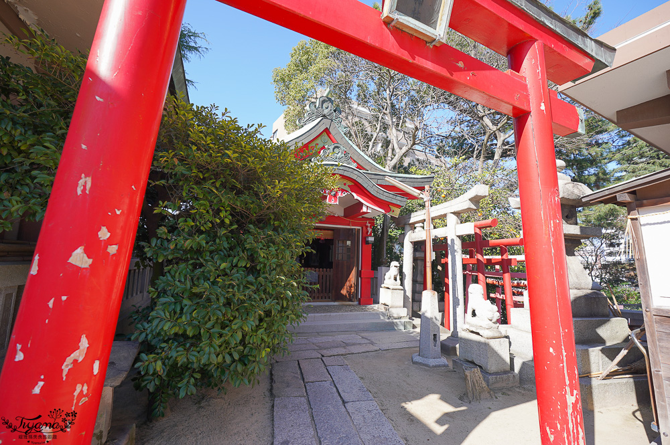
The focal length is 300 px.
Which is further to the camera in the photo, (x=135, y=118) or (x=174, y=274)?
(x=174, y=274)

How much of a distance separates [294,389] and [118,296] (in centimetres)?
296

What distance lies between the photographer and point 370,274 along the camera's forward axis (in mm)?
9305

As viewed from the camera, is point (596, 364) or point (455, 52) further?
point (596, 364)

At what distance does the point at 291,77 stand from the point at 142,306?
1420cm

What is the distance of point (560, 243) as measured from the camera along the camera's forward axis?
2295 mm

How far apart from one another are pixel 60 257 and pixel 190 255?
164 cm

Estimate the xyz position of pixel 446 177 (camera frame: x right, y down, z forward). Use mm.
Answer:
(4018, -1617, 10734)

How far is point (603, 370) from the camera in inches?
157

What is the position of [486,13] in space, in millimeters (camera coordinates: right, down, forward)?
(1186, -1641, 2340)

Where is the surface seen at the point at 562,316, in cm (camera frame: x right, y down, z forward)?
(166, 68, 217)

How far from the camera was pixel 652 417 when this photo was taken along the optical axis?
11.5 feet

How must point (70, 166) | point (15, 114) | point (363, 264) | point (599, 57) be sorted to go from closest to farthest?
point (70, 166), point (15, 114), point (599, 57), point (363, 264)

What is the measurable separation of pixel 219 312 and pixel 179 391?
874 millimetres

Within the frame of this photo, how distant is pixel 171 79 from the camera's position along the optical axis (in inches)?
128

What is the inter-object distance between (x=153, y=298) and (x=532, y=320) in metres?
3.14

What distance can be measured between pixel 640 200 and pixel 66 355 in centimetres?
499

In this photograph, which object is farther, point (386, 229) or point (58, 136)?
point (386, 229)

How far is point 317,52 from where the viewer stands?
51.3ft

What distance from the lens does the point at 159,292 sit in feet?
8.81

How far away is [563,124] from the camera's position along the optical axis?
2.78 metres

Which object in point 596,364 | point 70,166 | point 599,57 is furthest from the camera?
point 596,364

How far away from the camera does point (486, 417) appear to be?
11.4 feet
